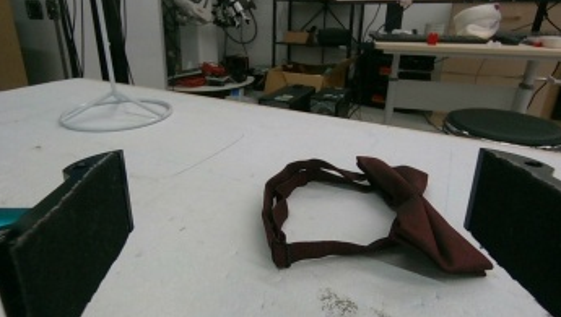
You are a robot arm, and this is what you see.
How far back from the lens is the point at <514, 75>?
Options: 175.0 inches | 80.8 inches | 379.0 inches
80.8 inches
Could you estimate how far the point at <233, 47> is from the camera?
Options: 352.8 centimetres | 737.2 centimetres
352.8 centimetres
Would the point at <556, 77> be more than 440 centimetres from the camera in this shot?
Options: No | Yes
No
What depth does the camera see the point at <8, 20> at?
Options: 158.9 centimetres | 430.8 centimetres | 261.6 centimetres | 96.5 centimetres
158.9 centimetres
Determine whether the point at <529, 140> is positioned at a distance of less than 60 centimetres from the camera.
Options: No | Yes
No
